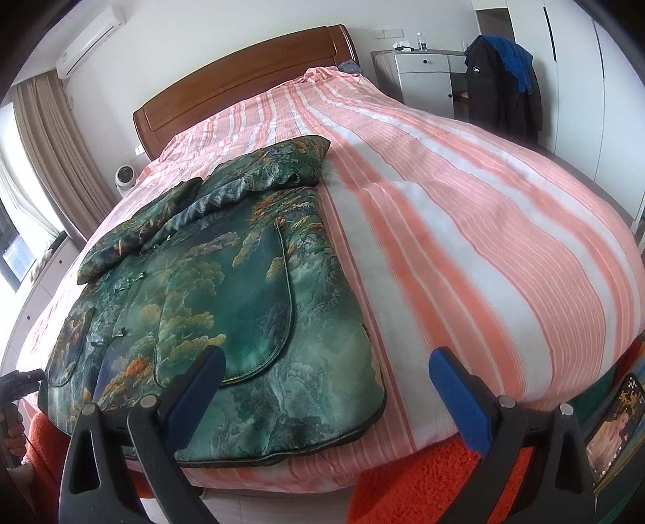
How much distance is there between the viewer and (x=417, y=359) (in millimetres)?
143

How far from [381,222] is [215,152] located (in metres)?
0.94

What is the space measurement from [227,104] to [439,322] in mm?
2040

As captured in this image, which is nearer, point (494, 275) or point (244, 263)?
point (494, 275)

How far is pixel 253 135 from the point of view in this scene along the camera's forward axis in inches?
34.27

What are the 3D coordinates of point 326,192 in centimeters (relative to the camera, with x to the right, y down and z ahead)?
(0.2, -11.3, 31.6)

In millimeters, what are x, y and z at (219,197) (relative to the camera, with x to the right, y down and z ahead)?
(-146, -109, 306)

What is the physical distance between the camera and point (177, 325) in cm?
17.7

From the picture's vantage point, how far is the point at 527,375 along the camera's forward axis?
10.2cm

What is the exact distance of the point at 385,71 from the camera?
53.05 inches

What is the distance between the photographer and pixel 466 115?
4.230 feet

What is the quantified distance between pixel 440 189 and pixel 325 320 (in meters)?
0.22

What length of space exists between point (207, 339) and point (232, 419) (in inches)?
2.63

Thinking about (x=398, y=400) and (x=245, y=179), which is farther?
(x=245, y=179)

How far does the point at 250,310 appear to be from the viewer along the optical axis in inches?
6.57

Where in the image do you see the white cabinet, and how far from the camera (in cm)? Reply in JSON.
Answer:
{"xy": [423, 77], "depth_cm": 120.2}

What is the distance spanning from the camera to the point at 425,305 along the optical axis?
16.6cm
